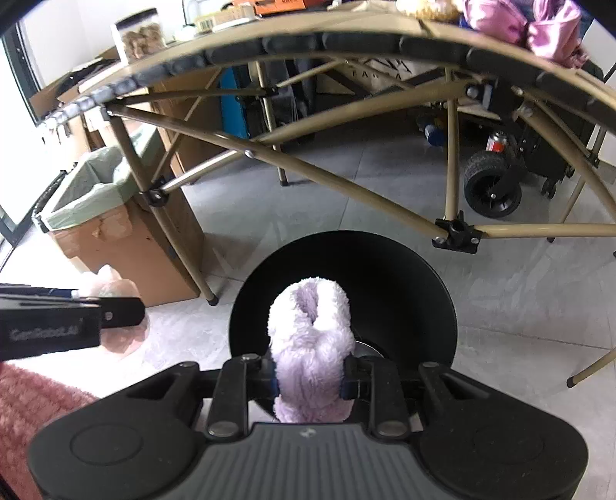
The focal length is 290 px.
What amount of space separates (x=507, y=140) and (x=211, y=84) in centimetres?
77.3

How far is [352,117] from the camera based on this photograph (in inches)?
7.83

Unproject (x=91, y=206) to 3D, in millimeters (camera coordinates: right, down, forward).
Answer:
(-354, -114, 354)

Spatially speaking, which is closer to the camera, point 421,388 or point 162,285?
point 421,388

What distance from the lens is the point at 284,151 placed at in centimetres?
95.0

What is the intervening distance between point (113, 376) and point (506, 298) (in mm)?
914

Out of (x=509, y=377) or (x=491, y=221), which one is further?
(x=491, y=221)

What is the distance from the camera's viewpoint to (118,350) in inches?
6.14

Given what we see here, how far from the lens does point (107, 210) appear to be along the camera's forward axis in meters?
0.370

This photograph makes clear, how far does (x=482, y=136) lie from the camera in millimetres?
861

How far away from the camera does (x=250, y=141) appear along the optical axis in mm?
240

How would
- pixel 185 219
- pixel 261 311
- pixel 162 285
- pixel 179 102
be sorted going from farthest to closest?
pixel 179 102 → pixel 185 219 → pixel 162 285 → pixel 261 311

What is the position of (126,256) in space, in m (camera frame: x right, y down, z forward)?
(-0.355, -0.039, 0.472)

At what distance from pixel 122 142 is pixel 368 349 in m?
0.516

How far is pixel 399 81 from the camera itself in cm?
45.5

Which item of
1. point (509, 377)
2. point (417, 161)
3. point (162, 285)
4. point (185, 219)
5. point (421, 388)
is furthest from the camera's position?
point (417, 161)

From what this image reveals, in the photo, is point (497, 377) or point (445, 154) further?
point (445, 154)

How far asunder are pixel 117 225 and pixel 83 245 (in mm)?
98

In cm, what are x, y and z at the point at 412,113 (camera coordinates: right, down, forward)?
(43.4, -69.3, 101.3)

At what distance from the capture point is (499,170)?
1.826ft

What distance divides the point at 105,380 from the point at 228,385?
66.7cm

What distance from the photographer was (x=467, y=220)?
0.673m

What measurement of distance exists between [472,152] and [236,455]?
1133 mm
